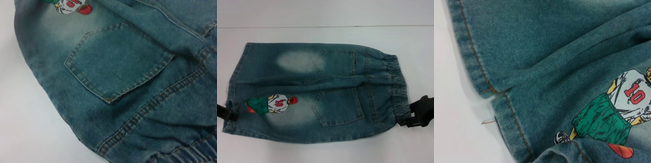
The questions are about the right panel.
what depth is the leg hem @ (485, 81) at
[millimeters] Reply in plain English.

It's 206 millimeters away.

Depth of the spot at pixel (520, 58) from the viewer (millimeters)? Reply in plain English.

The depth is 223 millimeters.

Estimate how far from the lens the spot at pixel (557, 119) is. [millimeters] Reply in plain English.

Roughly 210 millimeters from the viewpoint.

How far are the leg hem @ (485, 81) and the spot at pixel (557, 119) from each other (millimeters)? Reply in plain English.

It comes to 82 millimeters.

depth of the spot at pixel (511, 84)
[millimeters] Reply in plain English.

Roughly 208 millimeters.

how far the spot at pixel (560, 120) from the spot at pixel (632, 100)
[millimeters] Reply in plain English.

Around 89 millimeters, point to point.

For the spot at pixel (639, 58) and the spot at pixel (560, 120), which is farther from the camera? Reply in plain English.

The spot at pixel (639, 58), by depth.

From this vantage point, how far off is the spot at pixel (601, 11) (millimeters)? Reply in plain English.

263 millimeters or so.

